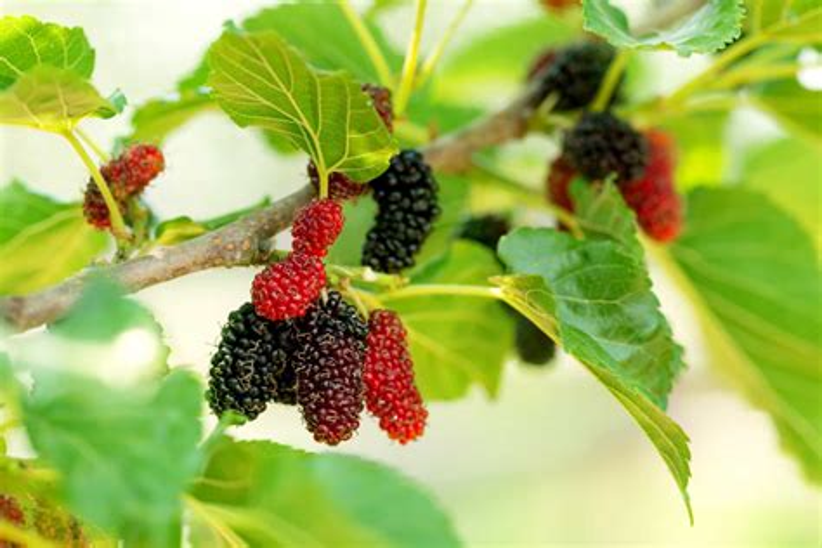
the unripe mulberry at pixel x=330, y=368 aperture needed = 1 cm.
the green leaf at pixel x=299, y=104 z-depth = 30 cm.
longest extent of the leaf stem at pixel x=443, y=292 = 2 cm.
